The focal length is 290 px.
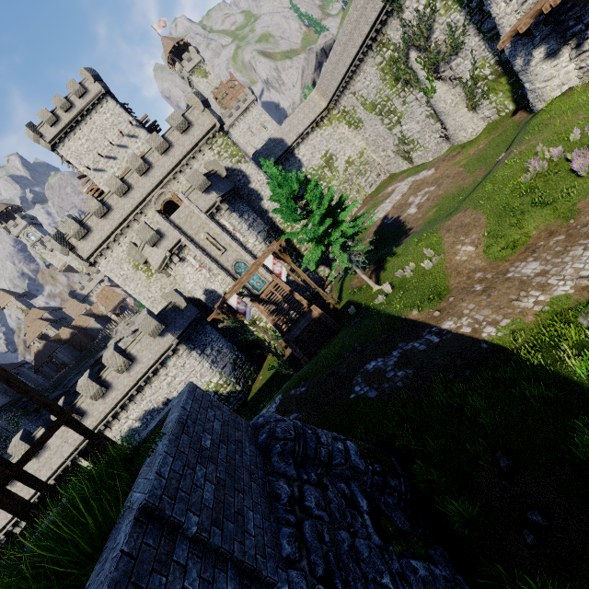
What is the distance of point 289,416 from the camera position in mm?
12930

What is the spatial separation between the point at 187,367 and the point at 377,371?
19344 millimetres

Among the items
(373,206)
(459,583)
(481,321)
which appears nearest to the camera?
(459,583)

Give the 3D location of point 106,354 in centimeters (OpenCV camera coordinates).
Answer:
(-1561, 500, 2442)

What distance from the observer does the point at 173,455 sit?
4230mm

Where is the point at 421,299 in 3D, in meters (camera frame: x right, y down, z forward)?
(6.71, 0.27, 15.62)

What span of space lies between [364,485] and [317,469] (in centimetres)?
148

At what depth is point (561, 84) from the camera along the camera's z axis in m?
18.0

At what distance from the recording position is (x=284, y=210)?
18.4 m

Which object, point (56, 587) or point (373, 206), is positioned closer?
point (56, 587)

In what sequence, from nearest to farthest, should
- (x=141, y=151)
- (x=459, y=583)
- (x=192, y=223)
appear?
(x=459, y=583) < (x=192, y=223) < (x=141, y=151)

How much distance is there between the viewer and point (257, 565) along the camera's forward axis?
3721 millimetres

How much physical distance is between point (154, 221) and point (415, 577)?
33.7m

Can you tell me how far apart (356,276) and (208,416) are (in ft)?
66.2

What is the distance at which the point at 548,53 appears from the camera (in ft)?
57.5

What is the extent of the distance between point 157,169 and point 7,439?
44.6 metres

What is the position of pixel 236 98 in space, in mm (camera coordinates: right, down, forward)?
(-14151, -47579, 71312)

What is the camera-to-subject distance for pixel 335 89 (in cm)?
3700

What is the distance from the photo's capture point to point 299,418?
40.8 feet

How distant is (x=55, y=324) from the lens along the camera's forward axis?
219 feet

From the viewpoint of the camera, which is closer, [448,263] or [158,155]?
[448,263]

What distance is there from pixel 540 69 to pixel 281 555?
27.1 meters

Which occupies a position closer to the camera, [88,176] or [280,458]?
[280,458]
